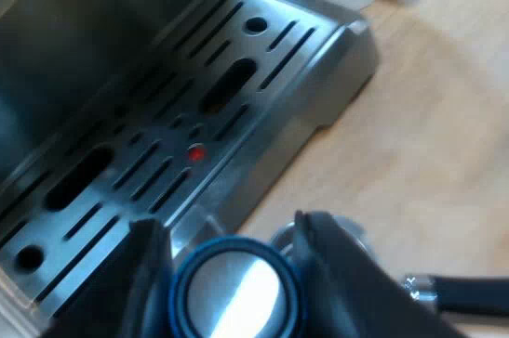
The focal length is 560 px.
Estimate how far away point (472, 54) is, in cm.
42.5
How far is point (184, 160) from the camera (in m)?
0.35
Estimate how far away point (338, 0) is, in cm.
46.5
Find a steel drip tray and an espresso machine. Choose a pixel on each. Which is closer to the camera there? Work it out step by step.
Steel drip tray: pixel (185, 139), depth ≈ 35.7 cm
Espresso machine: pixel (109, 88), depth ≈ 39.8 cm
Compare the depths: 35.7 < 39.8
Answer: steel drip tray
